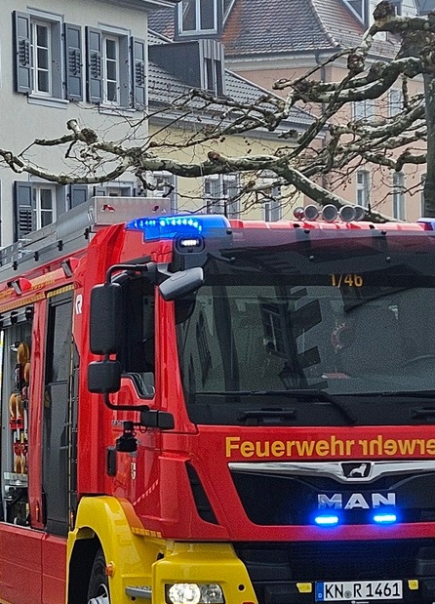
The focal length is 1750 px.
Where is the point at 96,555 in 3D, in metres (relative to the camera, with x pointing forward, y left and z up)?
(10.18, 0.71, -1.47)

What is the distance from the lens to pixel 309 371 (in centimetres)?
915

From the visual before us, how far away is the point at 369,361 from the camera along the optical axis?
363 inches

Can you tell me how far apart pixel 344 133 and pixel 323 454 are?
11.8 m

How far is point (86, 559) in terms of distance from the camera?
1044 centimetres

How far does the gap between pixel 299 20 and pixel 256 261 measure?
45973 mm

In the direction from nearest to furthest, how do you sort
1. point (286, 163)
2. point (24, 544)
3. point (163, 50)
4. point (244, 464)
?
point (244, 464) < point (24, 544) < point (286, 163) < point (163, 50)

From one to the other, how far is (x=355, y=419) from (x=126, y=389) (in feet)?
4.45

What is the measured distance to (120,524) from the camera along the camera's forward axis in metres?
9.57

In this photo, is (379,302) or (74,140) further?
(74,140)

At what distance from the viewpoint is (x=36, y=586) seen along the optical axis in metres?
11.6

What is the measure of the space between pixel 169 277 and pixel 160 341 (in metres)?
0.34

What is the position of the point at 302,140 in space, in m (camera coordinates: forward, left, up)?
(18.85, -0.92, 1.74)

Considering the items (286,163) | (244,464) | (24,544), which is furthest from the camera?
(286,163)

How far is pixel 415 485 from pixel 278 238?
1.49m

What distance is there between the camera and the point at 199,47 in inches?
1732

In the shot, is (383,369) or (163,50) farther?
(163,50)

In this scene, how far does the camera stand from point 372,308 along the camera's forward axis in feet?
30.6

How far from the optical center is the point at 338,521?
9044 mm

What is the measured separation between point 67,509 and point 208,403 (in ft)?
7.02

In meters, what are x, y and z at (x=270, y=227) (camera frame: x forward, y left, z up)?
(9.34, -0.28, 0.39)

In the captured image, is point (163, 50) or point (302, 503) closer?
point (302, 503)

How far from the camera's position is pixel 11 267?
43.4 ft
